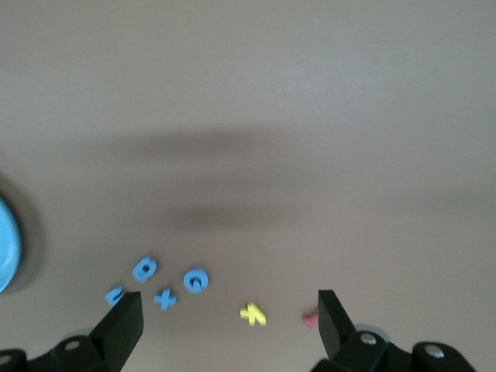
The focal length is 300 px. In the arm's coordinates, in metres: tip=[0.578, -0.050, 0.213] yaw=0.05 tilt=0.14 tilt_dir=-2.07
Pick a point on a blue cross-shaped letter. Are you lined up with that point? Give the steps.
Blue cross-shaped letter: pixel (164, 298)
Going straight down, the gripper lands at: (251, 195)
Error right in the picture ≈ -0.120 m
Error up in the picture ≈ -0.145 m
Picture right, in the arm's axes = (cos(yaw), sin(yaw)) = (cos(0.05), sin(0.05)) = (0.999, 0.050)
Picture up, in the arm's axes = (-sin(yaw), cos(yaw)) = (-0.050, 0.999)
Move = error right × picture right + error up × picture up = -0.120 × (0.999, 0.050) + (-0.145) × (-0.050, 0.999) = (-0.113, -0.151) m
Goal = tip + move = (0.578, -0.050) + (-0.113, -0.151) = (0.465, -0.201) m
Length of the move = √((-0.113)² + (-0.151)²) = 0.189 m
Lined up (within 0.02 m)? 0.189 ≥ 0.02, so no
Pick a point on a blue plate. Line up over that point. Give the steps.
Blue plate: pixel (9, 228)
Going straight down, the gripper lands at: (251, 195)
Error right in the picture ≈ -0.308 m
Error up in the picture ≈ -0.039 m
Picture right, in the arm's axes = (cos(yaw), sin(yaw)) = (cos(0.05), sin(0.05)) = (0.999, 0.050)
Picture up, in the arm's axes = (-sin(yaw), cos(yaw)) = (-0.050, 0.999)
Move = error right × picture right + error up × picture up = -0.308 × (0.999, 0.050) + (-0.039) × (-0.050, 0.999) = (-0.306, -0.054) m
Goal = tip + move = (0.578, -0.050) + (-0.306, -0.054) = (0.272, -0.104) m
Length of the move = √((-0.306)² + (-0.054)²) = 0.311 m
Lined up before the move (within 0.02 m)? 0.311 ≥ 0.02, so no
